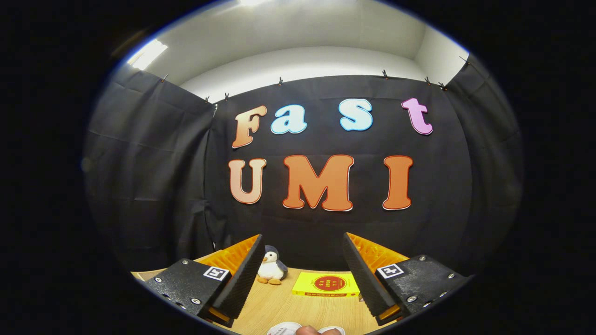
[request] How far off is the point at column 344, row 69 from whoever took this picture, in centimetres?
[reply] Around 91.1 centimetres
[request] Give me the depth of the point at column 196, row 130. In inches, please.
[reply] Around 40.4 inches
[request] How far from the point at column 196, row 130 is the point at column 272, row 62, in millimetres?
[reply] Around 1072 millimetres
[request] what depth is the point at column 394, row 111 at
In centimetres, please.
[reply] Around 69.5 centimetres
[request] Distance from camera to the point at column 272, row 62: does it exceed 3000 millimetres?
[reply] No
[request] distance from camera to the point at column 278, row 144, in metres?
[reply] Around 0.883 metres
